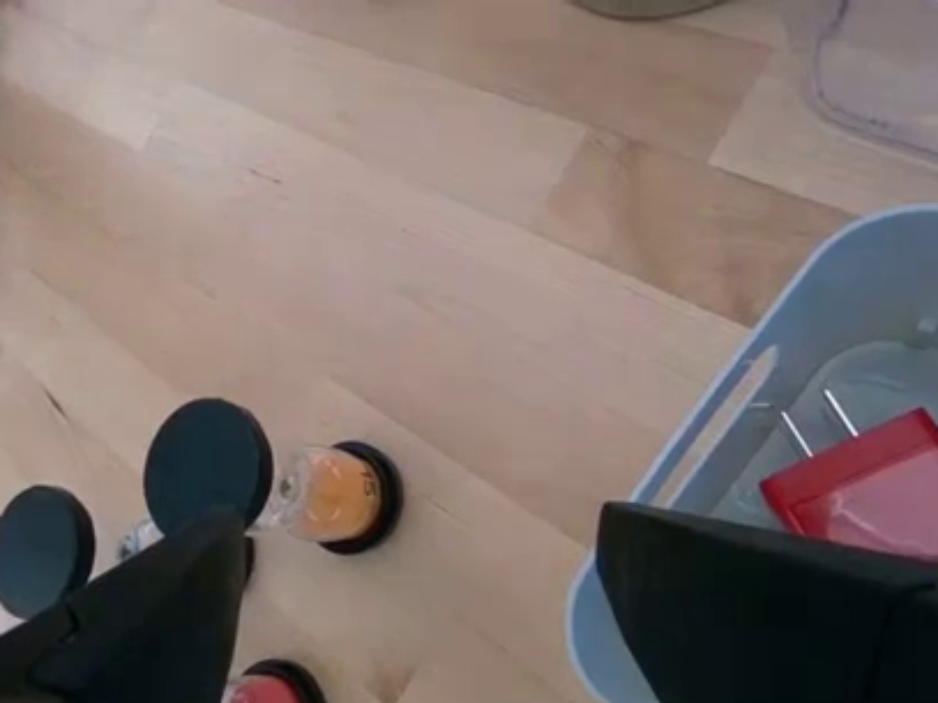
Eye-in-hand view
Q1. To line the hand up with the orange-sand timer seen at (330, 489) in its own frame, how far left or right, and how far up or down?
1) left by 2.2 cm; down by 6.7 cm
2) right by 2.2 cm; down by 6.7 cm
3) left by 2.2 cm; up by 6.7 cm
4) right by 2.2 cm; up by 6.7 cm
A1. 1

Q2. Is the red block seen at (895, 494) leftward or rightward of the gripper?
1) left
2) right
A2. 2

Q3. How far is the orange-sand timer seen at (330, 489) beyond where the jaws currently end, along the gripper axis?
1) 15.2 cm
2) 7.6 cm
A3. 1

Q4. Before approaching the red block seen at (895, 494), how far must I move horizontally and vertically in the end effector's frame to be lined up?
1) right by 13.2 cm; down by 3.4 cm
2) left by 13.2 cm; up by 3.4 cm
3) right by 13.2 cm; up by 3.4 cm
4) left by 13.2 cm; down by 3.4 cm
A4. 1

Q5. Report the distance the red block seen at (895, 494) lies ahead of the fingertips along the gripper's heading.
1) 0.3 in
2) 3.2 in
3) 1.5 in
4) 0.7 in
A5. 2

